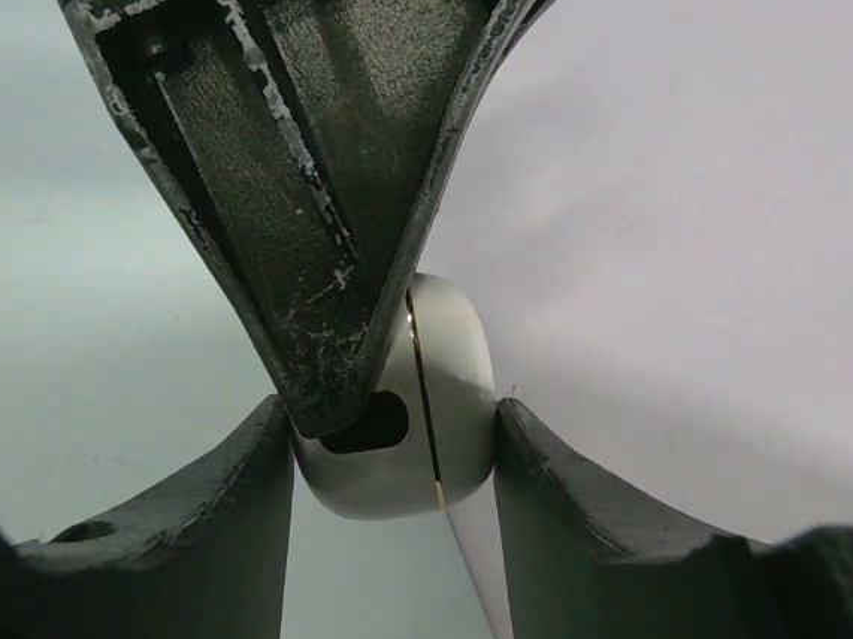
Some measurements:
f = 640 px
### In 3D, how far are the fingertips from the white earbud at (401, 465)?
0.7 in

